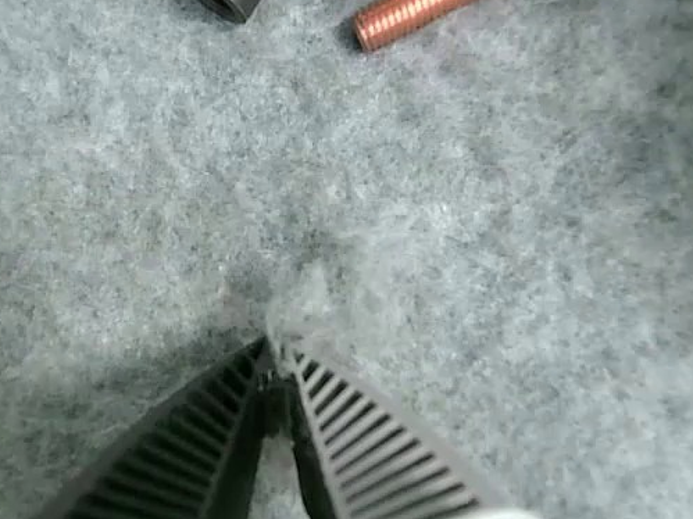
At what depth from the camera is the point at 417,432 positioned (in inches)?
3.82

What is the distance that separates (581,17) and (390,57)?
0.122 ft

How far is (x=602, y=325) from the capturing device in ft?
0.410

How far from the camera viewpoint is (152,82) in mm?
133

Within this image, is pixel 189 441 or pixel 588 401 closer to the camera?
pixel 189 441

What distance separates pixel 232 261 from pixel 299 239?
0.015m

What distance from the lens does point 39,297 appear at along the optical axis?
13.3 centimetres

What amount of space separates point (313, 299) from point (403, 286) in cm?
1.8

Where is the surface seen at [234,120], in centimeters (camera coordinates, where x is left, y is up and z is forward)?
(2.4, 2.9, 13.1)

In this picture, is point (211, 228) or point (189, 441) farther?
point (211, 228)

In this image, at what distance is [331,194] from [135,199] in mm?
42

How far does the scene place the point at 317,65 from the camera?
13.0cm

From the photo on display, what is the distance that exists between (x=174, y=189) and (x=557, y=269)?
0.261ft

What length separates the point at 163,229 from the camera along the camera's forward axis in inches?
5.16

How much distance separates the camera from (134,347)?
0.428 ft

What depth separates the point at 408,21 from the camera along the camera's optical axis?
4.85 inches

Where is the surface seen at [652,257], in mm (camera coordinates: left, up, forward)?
(-59, 0, 125)

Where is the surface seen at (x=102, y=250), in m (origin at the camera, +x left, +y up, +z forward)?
(0.052, 0.002, 0.132)

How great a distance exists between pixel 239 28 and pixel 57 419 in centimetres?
9.2

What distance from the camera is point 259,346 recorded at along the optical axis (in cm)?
12.7
